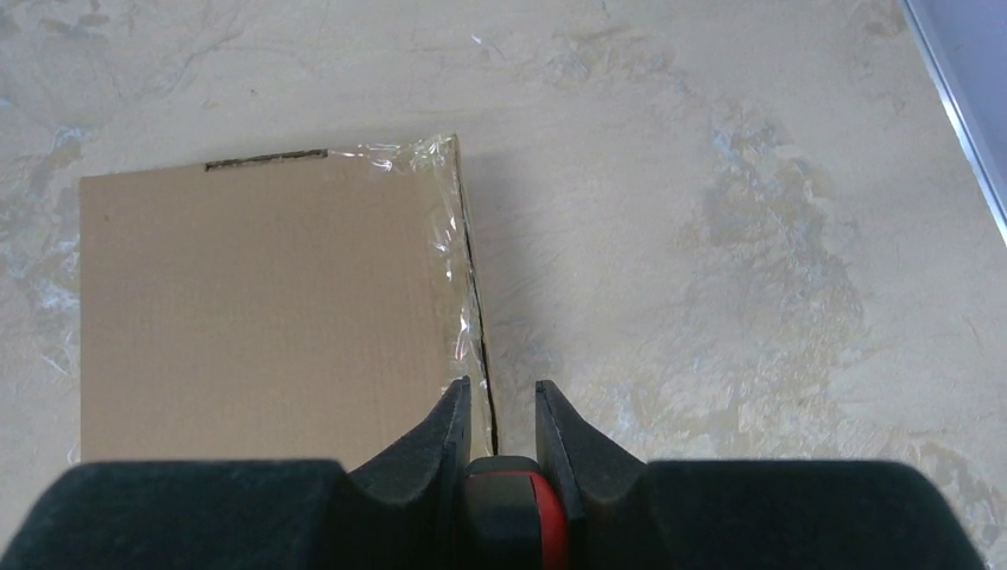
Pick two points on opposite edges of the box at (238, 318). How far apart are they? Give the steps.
True span ≈ 20.3 cm
Edge pixels: (83, 334), (474, 294)
Apparent span = √((474 - 83)² + (334 - 294)²) = 393 px
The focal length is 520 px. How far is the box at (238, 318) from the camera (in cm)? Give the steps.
Depth = focal length · true span / apparent span = 520 · 20.3 / 393 = 26.9 cm
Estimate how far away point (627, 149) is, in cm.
32.5
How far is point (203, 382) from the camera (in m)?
0.254
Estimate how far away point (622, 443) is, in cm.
29.6
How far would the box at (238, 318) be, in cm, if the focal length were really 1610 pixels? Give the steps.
Depth = focal length · true span / apparent span = 1610 · 20.3 / 393 = 83.2 cm
